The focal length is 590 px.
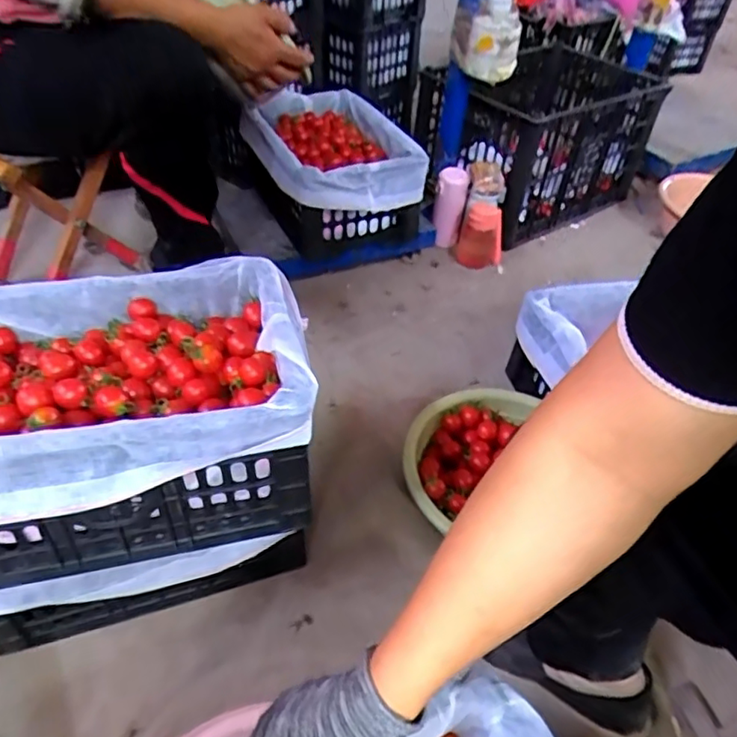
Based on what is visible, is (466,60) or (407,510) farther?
(466,60)

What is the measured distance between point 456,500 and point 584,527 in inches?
17.32

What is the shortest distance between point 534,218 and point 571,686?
1.028 meters

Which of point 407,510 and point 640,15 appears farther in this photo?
point 640,15

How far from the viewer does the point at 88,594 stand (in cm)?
60.8

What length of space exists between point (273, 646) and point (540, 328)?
58.8 centimetres

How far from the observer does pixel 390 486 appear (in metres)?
0.834

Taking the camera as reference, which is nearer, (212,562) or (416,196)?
(212,562)

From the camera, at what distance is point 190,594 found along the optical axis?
71.8 centimetres

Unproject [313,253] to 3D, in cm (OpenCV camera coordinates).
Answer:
(-10.4, -21.8, 112.0)

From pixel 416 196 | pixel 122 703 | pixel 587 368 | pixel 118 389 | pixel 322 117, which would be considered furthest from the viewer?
pixel 322 117

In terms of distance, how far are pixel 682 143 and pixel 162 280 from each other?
4.941 ft

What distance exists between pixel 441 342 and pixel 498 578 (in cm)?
79.7

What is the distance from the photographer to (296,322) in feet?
1.970

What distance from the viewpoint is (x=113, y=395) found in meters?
0.515

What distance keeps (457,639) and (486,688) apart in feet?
0.272

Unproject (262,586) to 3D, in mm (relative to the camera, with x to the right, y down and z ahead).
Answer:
(-132, 271, 734)

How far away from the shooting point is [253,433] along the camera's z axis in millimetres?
486

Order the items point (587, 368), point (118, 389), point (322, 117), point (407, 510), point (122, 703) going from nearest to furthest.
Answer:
point (587, 368), point (118, 389), point (122, 703), point (407, 510), point (322, 117)

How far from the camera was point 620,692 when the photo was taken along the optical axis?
605mm

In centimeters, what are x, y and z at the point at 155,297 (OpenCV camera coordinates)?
(-22.9, -7.6, 63.2)

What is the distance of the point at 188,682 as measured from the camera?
0.647m

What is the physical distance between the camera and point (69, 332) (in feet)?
2.065
